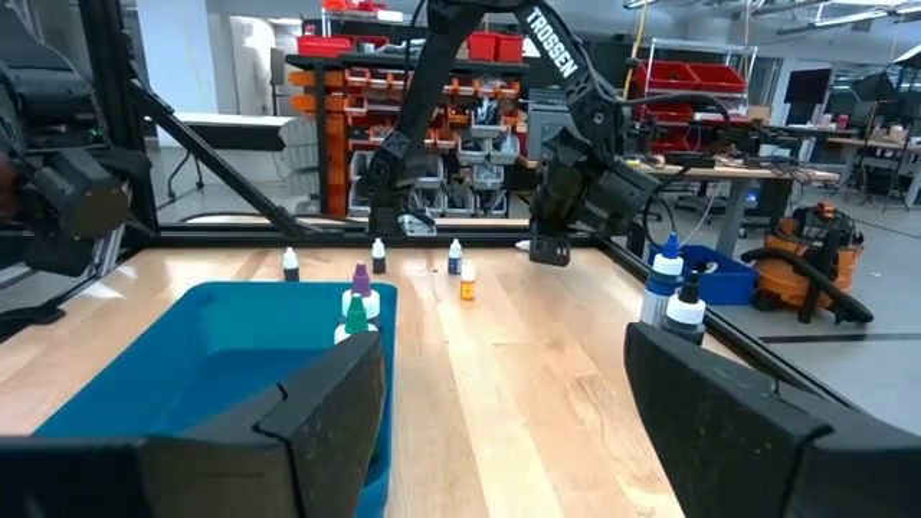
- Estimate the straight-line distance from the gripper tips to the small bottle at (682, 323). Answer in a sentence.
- The distance separating the small bottle at (682, 323) from the fingertips is 0.311 m.
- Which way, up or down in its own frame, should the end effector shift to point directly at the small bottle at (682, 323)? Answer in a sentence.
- In the gripper frame, the vertical direction toward the small bottle at (682, 323) is down.
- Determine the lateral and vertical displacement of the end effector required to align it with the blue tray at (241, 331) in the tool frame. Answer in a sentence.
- In the gripper's frame, pointing the fingers straight at the blue tray at (241, 331) calls for a shift of 0.221 m to the left and 0.161 m down.
